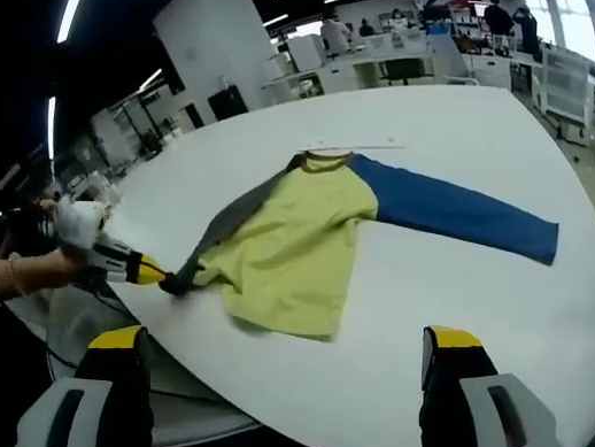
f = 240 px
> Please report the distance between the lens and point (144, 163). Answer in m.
1.575 metres
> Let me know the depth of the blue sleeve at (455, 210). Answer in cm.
32.0 centimetres
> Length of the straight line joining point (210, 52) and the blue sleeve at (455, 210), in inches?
131.5 inches
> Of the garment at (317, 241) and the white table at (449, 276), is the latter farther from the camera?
nope
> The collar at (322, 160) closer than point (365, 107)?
yep
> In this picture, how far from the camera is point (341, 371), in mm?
221 millimetres
